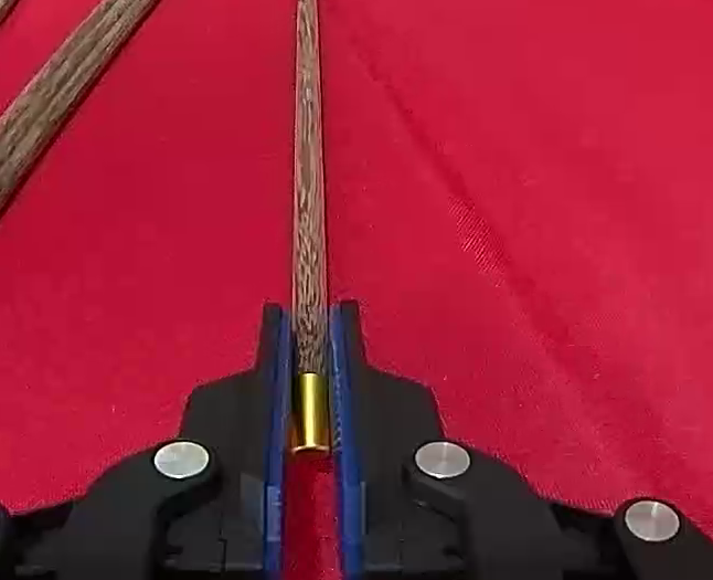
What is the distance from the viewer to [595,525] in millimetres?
78

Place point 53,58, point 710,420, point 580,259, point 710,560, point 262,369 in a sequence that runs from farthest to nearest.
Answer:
point 53,58 → point 580,259 → point 710,420 → point 262,369 → point 710,560

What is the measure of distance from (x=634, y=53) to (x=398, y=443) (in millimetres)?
170

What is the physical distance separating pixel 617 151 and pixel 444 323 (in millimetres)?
75

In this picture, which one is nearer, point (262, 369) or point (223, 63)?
point (262, 369)

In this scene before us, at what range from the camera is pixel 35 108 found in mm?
183

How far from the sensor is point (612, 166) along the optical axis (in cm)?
17.4

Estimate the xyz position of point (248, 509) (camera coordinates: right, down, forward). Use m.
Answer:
(-0.013, 0.027, 0.079)

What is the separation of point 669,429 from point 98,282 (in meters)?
0.13

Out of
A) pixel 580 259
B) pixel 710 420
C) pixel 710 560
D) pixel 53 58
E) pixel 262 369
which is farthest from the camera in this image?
pixel 53 58

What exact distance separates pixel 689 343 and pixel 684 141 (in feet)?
0.22

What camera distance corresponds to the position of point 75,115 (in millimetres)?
187

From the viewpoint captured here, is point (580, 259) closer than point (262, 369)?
No

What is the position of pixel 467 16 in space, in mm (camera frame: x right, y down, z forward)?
(39, -91, 214)

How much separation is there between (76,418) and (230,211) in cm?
6.4

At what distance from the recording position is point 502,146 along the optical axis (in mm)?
179

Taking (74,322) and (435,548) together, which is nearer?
(435,548)

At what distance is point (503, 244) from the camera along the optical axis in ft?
0.53

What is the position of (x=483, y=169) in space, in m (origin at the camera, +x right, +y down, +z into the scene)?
(0.033, -0.031, 0.174)

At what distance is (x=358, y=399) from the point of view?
100mm

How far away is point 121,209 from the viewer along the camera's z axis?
16.6cm

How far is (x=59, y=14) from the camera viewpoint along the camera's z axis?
0.720 ft

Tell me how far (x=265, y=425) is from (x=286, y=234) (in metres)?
0.08
